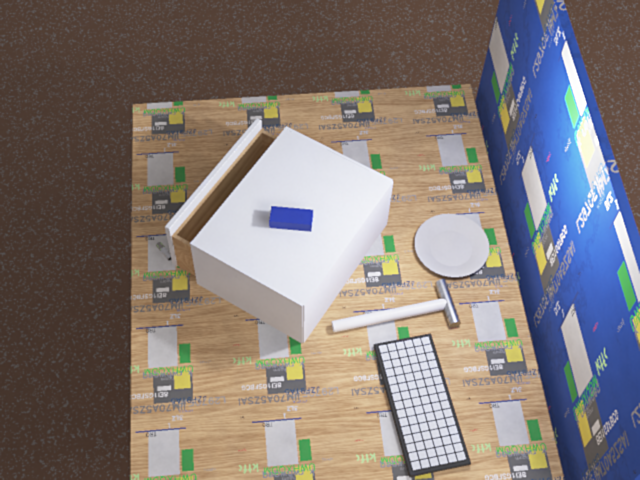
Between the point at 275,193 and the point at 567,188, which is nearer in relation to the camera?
the point at 567,188

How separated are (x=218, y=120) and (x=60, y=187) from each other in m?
0.894

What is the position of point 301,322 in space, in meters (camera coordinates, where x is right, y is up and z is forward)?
(-0.039, -0.173, 2.039)

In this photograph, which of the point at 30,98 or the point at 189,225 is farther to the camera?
the point at 30,98

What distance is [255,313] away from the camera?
2.139m

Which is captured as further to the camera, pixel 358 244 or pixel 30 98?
pixel 30 98

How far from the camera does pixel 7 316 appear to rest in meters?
2.867

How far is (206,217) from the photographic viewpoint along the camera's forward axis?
220.8 cm

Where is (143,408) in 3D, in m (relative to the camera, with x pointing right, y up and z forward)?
(-0.370, -0.353, 2.033)

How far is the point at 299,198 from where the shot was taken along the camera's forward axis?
2118 millimetres

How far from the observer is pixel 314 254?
2043mm

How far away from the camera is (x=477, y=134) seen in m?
2.443

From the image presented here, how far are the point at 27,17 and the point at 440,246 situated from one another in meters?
2.012

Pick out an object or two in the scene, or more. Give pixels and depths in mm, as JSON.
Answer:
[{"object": "plate", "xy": [452, 245], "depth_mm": 2260}, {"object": "keyboard", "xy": [421, 405], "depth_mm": 2035}]

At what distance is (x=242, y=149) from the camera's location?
7.309 feet

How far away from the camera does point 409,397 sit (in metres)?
2.041

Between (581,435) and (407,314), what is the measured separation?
0.450 metres

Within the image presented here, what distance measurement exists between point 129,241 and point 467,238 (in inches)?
47.10
